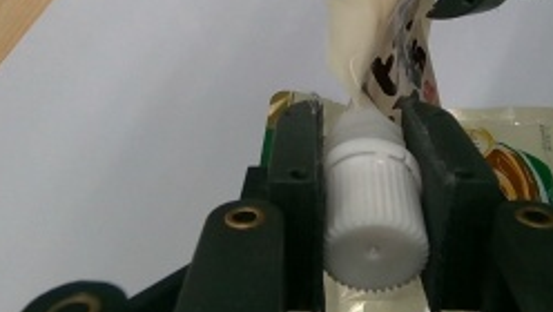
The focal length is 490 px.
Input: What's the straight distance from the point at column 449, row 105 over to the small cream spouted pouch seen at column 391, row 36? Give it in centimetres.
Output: About 20.8 cm.
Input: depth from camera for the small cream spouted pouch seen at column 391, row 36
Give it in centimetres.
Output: About 9.8 cm.
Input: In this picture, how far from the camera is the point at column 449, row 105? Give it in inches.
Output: About 11.4 in.
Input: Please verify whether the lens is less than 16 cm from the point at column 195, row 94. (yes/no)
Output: No.
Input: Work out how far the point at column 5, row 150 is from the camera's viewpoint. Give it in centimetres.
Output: About 35.7 cm.
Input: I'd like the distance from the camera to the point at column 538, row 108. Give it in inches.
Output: About 10.8 in.
